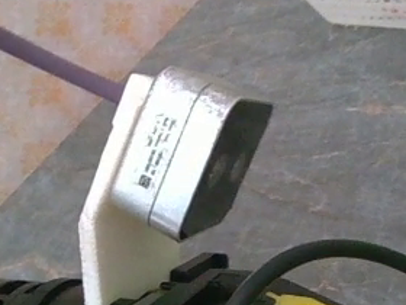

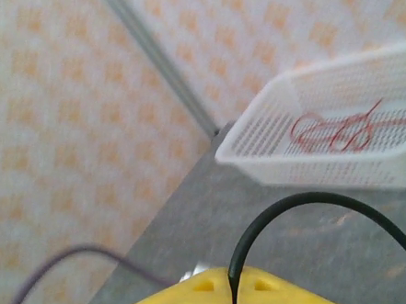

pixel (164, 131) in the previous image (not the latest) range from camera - 14.4 cm.
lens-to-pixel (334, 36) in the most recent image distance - 62.0 cm.
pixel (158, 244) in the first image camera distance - 17.4 cm.
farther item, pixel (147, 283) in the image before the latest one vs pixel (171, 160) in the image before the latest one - Pixel (147, 283) in the image before the latest one.
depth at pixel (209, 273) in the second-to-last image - 18.5 cm.
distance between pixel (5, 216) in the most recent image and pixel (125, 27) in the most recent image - 49.4 cm.
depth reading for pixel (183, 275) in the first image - 18.7 cm.
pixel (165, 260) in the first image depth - 17.8 cm.
